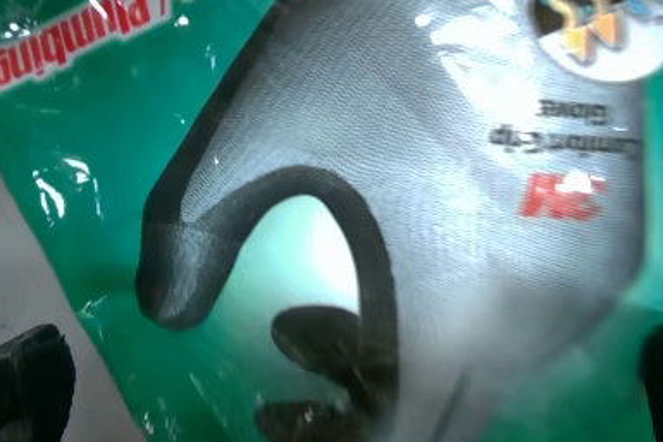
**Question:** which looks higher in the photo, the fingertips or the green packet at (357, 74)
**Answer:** the green packet at (357, 74)

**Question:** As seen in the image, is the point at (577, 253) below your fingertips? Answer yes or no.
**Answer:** no

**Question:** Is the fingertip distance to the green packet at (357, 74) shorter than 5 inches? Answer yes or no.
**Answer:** yes

